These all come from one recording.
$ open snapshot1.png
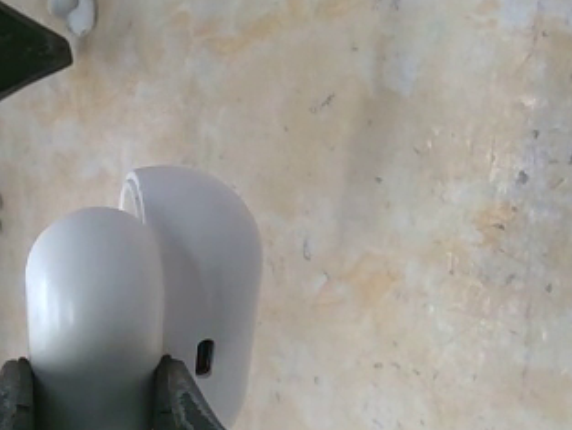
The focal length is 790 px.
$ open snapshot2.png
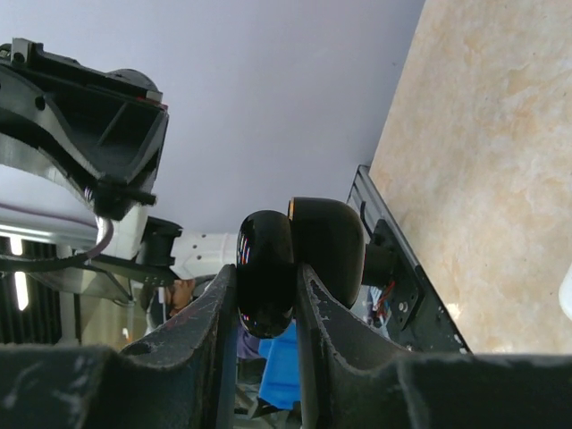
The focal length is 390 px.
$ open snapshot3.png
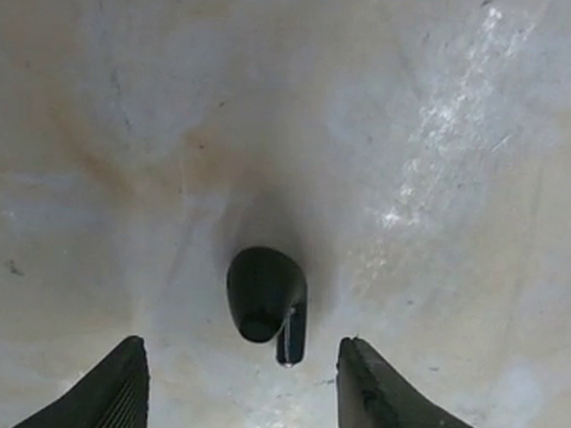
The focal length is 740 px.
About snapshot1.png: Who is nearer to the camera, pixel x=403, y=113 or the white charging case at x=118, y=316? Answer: The white charging case at x=118, y=316.
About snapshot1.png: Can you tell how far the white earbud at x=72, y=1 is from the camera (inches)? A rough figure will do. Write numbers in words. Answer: Fifteen inches.
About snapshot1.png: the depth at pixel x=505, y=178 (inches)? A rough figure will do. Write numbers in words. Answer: Nine inches.
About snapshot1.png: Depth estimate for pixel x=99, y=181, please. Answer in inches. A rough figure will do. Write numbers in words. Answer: Fifteen inches.
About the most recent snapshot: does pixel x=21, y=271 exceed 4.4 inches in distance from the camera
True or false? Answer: True.
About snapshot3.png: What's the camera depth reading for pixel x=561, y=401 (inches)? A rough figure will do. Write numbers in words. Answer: Seven inches.
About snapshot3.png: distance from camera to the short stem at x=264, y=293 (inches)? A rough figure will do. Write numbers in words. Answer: Six inches.
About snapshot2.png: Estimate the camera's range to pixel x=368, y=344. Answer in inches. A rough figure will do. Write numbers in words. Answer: Three inches.
